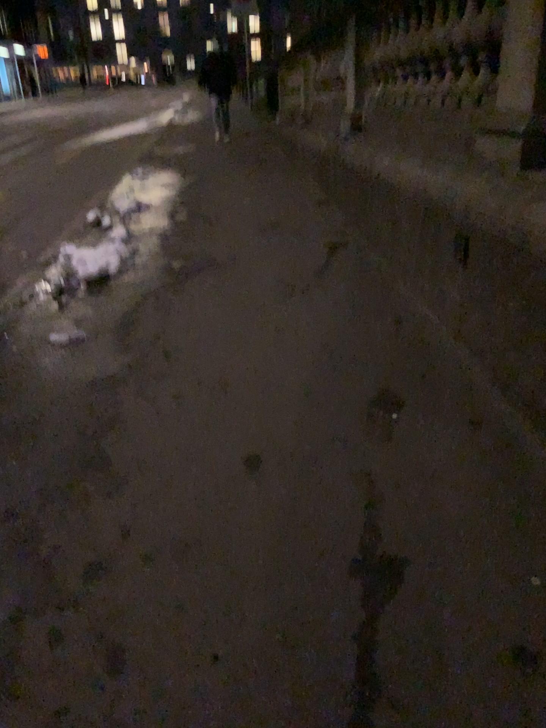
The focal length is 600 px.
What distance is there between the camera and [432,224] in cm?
291

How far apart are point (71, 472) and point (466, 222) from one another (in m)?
1.84

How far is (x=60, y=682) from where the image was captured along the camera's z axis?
4.61 ft

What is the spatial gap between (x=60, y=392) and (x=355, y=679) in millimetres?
1866

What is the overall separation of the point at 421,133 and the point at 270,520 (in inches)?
103

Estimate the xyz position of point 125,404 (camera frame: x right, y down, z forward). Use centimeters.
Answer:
(-62, 20, 257)

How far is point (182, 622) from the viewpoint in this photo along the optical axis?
5.10 feet

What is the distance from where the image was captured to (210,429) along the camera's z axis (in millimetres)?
2350

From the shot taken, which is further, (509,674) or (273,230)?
(273,230)

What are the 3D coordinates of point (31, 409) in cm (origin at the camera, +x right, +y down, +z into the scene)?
(-104, 23, 260)

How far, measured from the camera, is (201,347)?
2.90m

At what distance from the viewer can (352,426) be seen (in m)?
2.30

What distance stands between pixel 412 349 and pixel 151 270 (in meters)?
1.92

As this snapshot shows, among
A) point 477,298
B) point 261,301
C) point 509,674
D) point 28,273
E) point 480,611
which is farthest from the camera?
point 28,273

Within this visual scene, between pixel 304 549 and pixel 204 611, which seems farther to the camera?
pixel 304 549

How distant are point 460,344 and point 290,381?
30.7 inches

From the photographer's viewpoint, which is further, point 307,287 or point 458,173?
point 307,287

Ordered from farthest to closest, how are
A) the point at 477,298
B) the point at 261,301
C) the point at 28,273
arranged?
the point at 28,273, the point at 261,301, the point at 477,298

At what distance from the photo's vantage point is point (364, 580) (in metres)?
1.62

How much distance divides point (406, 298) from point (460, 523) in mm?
1676

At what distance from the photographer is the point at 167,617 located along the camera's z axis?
5.16 ft

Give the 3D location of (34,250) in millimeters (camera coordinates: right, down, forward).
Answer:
(-1773, -789, 4500)

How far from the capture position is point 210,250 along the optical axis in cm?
428
